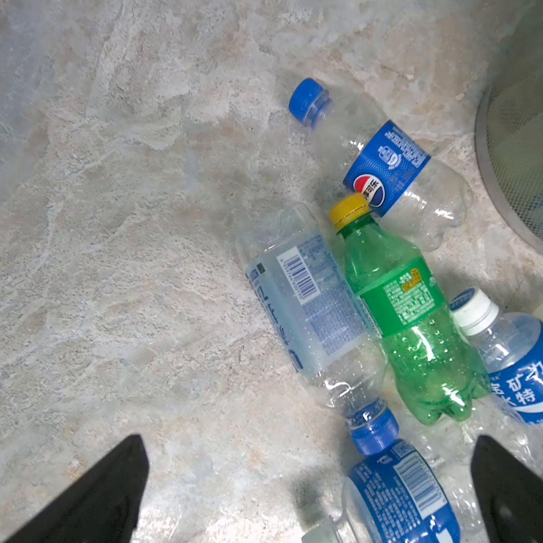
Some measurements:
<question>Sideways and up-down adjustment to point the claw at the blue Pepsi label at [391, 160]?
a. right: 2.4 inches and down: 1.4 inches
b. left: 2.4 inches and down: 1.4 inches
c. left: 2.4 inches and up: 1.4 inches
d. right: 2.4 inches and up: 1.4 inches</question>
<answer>d. right: 2.4 inches and up: 1.4 inches</answer>
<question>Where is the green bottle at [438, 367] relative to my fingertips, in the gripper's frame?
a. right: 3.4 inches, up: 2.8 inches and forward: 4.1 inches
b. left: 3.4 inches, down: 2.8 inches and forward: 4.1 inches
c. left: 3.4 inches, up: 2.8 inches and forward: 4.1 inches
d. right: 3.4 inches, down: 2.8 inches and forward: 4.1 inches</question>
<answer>d. right: 3.4 inches, down: 2.8 inches and forward: 4.1 inches</answer>
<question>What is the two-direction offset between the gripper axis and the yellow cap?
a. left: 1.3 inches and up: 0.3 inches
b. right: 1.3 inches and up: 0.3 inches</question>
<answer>b. right: 1.3 inches and up: 0.3 inches</answer>
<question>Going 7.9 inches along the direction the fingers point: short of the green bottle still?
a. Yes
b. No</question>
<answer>b. No</answer>
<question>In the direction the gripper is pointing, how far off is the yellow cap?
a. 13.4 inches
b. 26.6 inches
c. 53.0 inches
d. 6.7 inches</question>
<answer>d. 6.7 inches</answer>
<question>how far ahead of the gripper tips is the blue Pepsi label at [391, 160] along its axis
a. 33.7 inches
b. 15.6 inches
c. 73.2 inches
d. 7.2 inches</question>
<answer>d. 7.2 inches</answer>
